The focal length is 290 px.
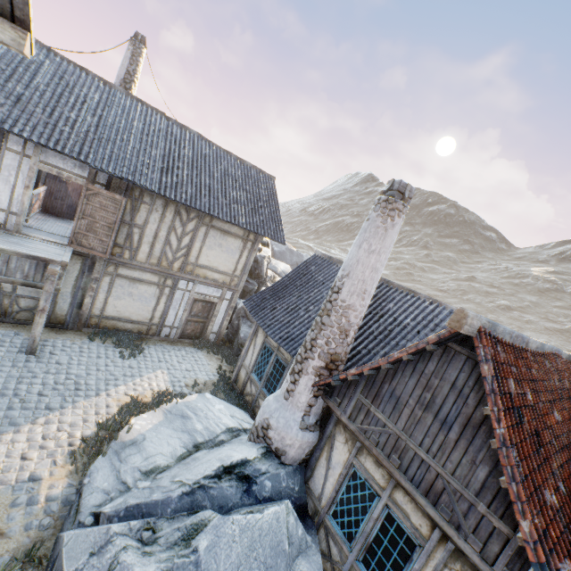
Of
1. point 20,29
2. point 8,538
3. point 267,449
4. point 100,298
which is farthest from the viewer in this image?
point 100,298

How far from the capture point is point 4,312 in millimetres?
9352

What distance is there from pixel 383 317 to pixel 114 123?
36.7 ft

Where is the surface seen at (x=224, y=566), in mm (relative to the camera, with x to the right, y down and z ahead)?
(-892, 4109, 4168)

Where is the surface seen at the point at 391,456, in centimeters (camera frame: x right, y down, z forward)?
(187, 303, 506)

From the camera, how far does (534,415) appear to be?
15.6 ft

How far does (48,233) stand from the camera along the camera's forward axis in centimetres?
1050

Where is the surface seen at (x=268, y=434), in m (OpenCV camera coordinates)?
(-0.41, 3.47, 6.67)

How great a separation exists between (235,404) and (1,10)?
33.0ft

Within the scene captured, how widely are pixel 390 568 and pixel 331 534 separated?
1305 mm

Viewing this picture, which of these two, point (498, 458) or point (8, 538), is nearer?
point (498, 458)

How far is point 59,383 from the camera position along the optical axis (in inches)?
313

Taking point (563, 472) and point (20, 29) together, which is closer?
point (20, 29)

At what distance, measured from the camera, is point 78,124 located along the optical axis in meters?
9.12

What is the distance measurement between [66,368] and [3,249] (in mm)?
3706

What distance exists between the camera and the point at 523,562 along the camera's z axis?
139 inches

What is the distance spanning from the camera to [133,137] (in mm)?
10383

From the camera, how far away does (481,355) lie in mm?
4098

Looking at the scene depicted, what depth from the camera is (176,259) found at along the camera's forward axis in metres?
11.6

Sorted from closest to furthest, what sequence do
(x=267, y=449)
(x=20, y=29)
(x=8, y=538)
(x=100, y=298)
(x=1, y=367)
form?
(x=20, y=29) → (x=8, y=538) → (x=267, y=449) → (x=1, y=367) → (x=100, y=298)

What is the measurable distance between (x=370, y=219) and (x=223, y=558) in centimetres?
650

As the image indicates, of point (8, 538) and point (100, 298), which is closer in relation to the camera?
point (8, 538)

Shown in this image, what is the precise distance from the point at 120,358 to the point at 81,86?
31.6ft
